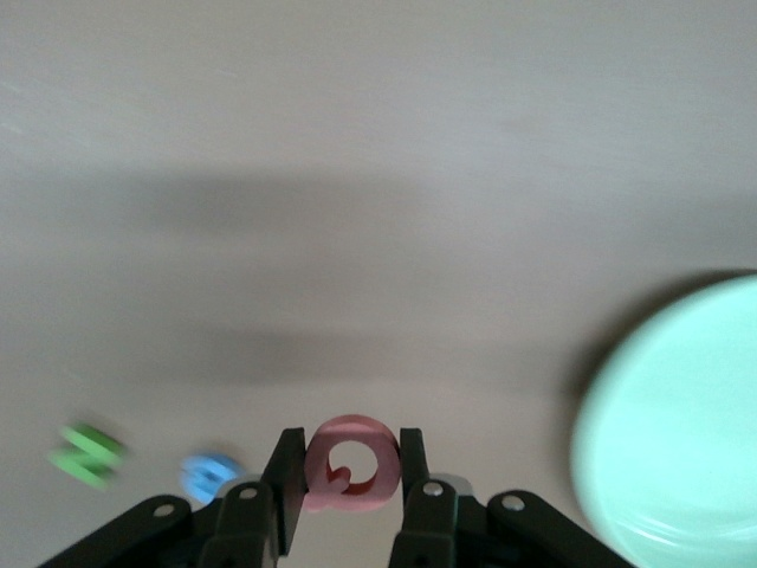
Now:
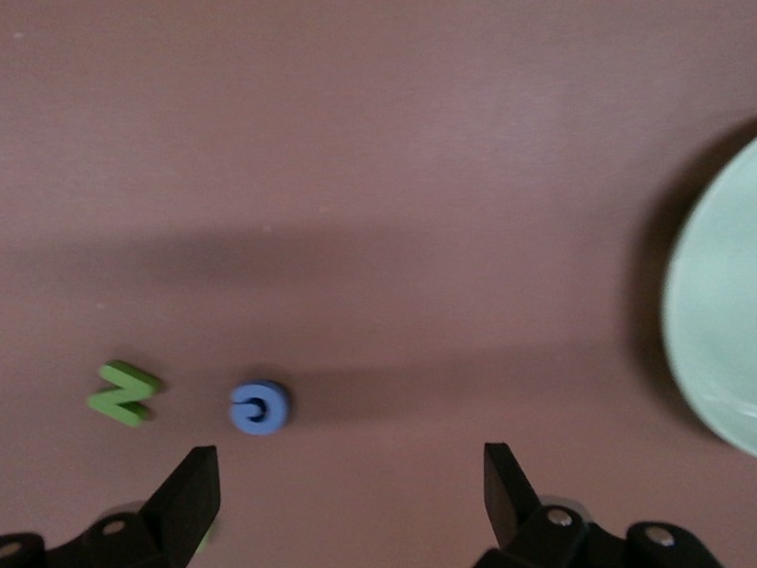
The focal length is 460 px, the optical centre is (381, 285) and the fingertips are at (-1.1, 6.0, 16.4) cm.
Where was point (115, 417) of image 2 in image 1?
[78, 476]
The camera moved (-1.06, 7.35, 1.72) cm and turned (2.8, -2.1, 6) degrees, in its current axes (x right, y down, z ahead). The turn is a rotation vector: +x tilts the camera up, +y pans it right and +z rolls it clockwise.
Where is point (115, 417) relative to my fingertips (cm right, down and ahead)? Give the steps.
Same point in image 1: (78, 476)
Lens distortion: small
Without the rotation = (78, 476) rotated by (-2.8, 2.1, -6) degrees = (118, 528)
Disparity in y = 528 - 417 = 111 px
Pixels from centre = 528 - 285 = 243 px
Depth = (focal length * move down - pixels from centre * move ahead) / disparity = (460 * 7.35 - 243 * 1.72) / 111 = (3381 - 417.96) / 111 = 2963.04 / 111 = 26.7 cm
Right of the camera ~ -15.6 cm
Down from the camera ~ 7.7 cm
Offset = (right, down, depth) - fingertips = (-15.6, 7.7, 26.7) - (-1.1, 6.0, 16.4) = (-14.5, 1.7, 10.3) cm
Between the fingers? no
